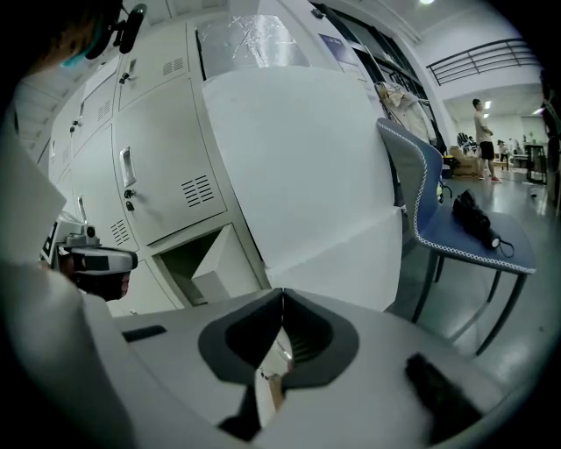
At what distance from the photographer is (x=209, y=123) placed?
259 mm

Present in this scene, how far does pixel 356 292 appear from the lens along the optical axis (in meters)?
0.388

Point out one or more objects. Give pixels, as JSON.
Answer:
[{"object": "open locker", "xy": [196, 259]}]

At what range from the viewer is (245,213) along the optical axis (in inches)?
11.34

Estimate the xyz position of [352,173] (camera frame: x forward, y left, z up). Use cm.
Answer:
(33.5, -19.8, 14.1)

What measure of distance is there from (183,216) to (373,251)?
21.94 inches

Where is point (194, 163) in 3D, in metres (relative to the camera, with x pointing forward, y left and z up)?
(0.269, 0.213, 0.144)

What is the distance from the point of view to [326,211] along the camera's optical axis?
1.102ft

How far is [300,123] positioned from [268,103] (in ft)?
0.288

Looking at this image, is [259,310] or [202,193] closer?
[259,310]

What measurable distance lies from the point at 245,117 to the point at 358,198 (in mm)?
365

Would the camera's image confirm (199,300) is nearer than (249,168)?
No

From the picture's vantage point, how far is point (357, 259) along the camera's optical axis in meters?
0.358

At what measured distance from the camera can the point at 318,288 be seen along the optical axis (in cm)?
33.3

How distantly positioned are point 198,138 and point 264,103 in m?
0.178

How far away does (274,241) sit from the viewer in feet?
1.036

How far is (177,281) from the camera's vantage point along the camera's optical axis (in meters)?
0.337

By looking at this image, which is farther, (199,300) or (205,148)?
(199,300)
